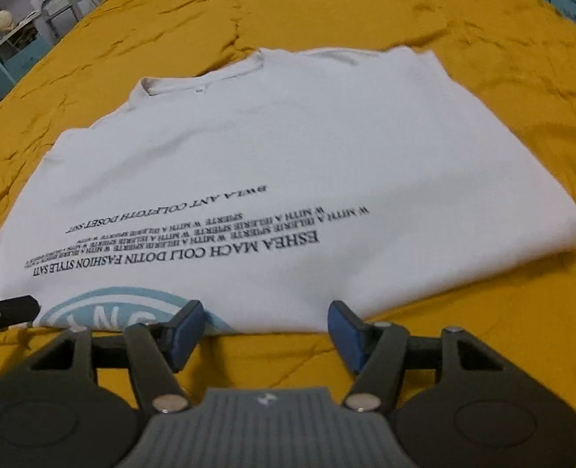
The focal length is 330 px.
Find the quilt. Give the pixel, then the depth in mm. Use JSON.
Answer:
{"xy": [512, 330], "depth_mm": 154}

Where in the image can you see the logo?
[112, 312]

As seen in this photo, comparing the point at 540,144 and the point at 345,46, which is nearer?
the point at 540,144

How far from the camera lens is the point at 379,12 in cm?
46.2

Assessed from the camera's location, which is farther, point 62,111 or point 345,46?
point 62,111

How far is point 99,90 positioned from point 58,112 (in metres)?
0.103

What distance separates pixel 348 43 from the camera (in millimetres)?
397

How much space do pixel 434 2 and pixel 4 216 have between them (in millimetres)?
842

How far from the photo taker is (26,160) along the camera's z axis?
41.0cm

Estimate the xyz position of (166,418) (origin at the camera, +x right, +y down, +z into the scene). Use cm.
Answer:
(-2.2, 3.5, 5.1)

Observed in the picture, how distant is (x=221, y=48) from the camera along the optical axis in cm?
46.4

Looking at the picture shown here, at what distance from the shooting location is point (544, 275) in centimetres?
16.6

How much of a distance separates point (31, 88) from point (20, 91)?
0.061 metres

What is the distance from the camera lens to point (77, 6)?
1253 millimetres

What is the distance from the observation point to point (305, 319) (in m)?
0.151

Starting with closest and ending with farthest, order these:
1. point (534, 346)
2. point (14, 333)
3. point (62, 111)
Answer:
point (534, 346) → point (14, 333) → point (62, 111)

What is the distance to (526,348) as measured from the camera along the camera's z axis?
5.78 inches

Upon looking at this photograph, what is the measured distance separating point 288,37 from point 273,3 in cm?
25.5

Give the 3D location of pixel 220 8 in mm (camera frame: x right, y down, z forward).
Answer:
(-157, -544, 636)
